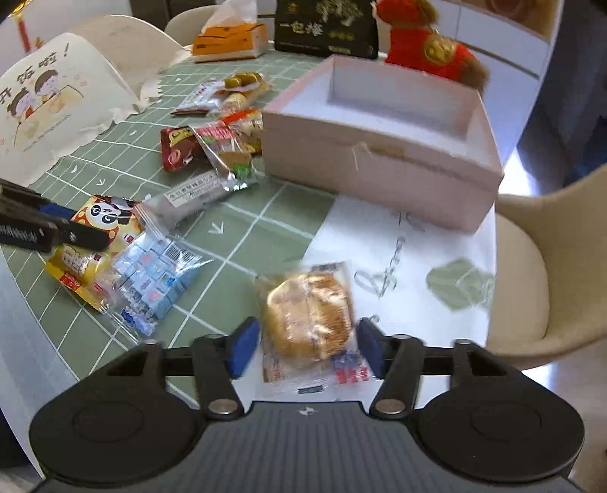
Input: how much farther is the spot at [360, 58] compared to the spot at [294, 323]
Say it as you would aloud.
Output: Eleven inches
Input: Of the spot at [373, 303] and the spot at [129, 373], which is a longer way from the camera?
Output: The spot at [373, 303]
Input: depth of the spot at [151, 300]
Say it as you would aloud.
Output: Seven inches
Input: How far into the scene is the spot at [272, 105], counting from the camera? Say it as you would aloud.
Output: Nine inches
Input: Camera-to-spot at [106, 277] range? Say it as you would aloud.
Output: Seven inches
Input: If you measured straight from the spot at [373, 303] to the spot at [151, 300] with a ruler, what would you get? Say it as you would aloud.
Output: Six inches
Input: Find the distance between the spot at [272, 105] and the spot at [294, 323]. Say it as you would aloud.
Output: Seven inches
